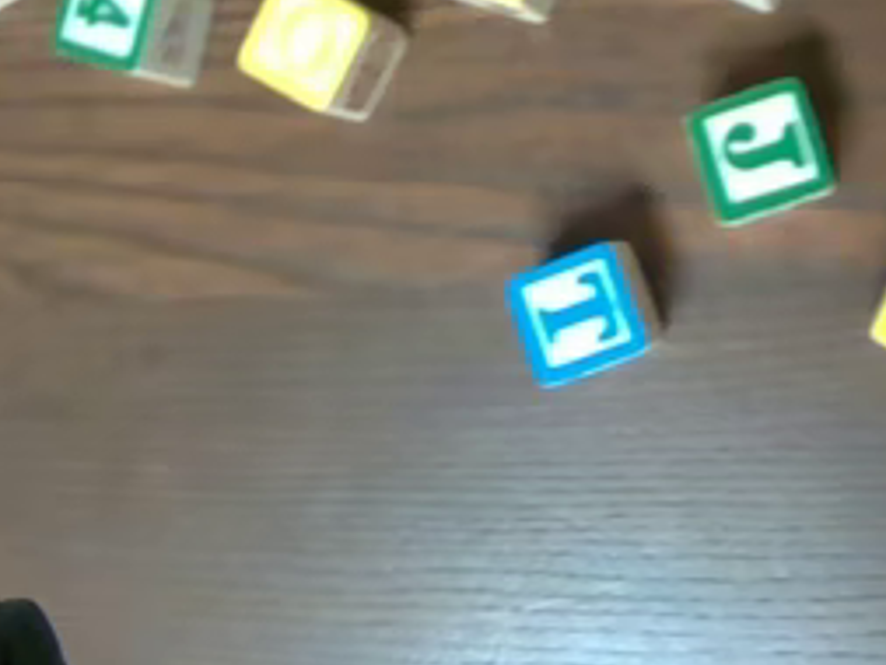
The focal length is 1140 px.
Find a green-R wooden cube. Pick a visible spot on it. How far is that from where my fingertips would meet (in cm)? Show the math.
Where the fingertips would meet: at (602, 664), depth: about 9.5 cm
Green-R wooden cube: at (761, 145), depth: about 28.3 cm
Forward = object depth - fingertip depth = 28.3 - 9.5 = 18.8 cm
Right of the fingertips: about 3.9 cm
Down from the fingertips: about -6.0 cm
Distance = sqrt(forward^2 + right^2 + down^2) = sqrt(18.8^2 + 3.9^2 + (-6.0)^2) = 20.1 cm
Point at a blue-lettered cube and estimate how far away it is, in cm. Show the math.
Pixel: (583, 302)
Opposite edges: (564, 256), (602, 369)
Span in the image = sqrt((602 - 564)^2 + (369 - 256)^2) = 119 px
True span: about 3.1 cm
Distance from the camera = focal length * true span / span in the image = 1140 * 3.1 / 119 = 29.7 cm
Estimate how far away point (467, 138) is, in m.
0.330
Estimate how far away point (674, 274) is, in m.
0.319
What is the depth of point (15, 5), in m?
0.360
